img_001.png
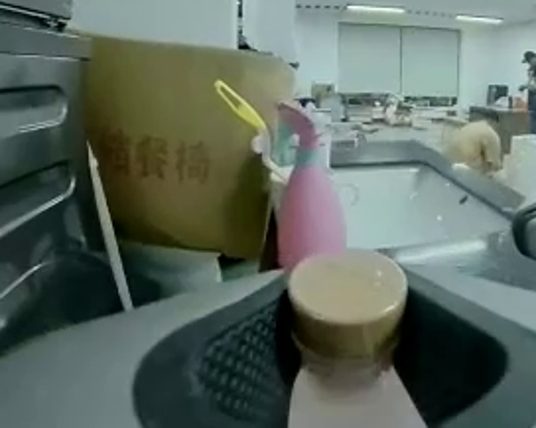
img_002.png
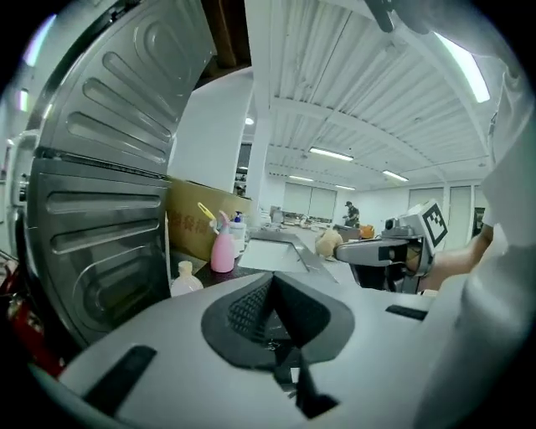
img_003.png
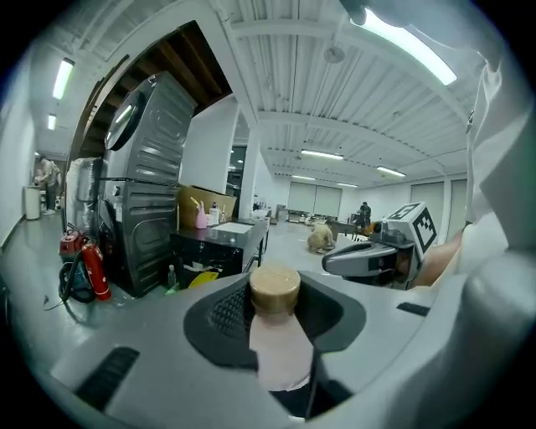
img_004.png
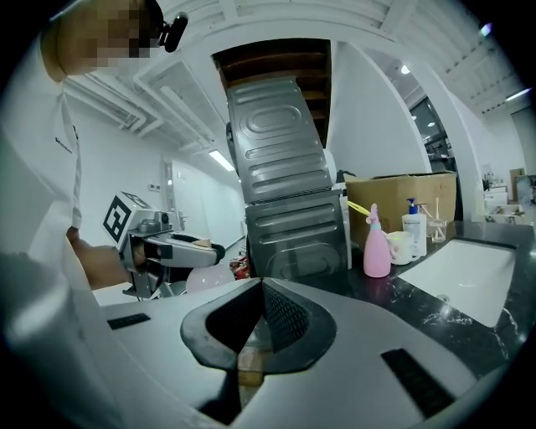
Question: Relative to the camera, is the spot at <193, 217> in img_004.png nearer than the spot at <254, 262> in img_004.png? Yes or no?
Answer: No.

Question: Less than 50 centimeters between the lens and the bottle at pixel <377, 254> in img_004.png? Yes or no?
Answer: Yes.

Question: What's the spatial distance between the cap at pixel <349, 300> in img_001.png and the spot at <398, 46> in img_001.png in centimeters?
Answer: About 616.7 centimeters.

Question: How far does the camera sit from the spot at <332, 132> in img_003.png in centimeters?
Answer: Roughly 244.6 centimeters from the viewpoint.

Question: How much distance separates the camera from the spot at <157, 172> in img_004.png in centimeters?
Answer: It's roughly 151.3 centimeters from the lens.

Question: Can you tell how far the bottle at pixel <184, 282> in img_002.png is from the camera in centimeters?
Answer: 23.2 centimeters from the camera.

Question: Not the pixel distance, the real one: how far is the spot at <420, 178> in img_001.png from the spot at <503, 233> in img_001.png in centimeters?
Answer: It's about 35.3 centimeters.

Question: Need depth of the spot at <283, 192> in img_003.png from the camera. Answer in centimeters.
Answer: I'd say 493.5 centimeters.

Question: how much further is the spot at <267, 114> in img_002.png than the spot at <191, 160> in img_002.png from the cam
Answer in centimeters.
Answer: The spot at <267, 114> in img_002.png sits 68.5 centimeters further back.

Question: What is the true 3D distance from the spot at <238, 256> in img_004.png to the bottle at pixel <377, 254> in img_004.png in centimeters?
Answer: Close to 120.3 centimeters.

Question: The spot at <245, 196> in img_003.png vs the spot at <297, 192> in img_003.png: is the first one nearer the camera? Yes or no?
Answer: Yes.

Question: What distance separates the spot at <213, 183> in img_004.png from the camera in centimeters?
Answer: I'd estimate 333.4 centimeters.

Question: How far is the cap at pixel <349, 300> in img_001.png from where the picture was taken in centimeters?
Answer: Approximately 8.6 centimeters.

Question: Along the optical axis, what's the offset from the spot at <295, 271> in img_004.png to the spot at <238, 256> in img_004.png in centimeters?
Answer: 61.4 centimeters.

